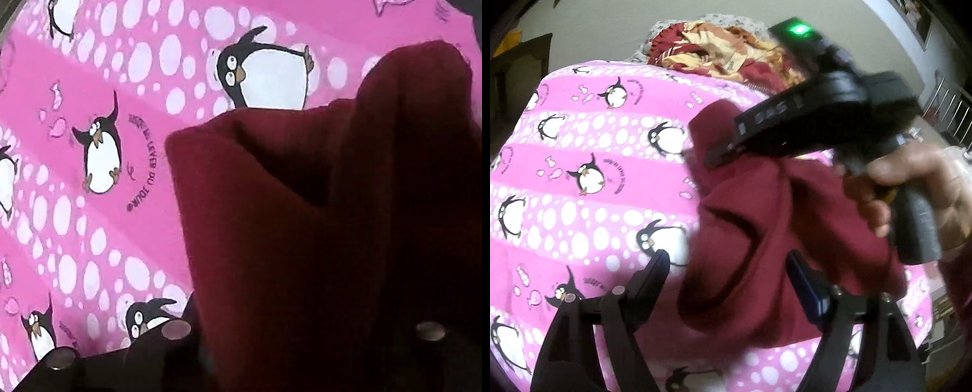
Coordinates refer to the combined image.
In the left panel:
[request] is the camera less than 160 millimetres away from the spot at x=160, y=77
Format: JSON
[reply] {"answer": false}
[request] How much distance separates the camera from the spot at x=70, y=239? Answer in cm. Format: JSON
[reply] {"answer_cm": 23.0}
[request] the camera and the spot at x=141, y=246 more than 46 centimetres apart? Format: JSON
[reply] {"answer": false}
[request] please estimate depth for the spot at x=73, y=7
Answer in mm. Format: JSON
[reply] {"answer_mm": 247}
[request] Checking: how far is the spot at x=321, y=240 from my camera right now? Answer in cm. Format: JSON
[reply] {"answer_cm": 9.5}
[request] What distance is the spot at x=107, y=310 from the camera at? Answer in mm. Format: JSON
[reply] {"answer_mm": 210}
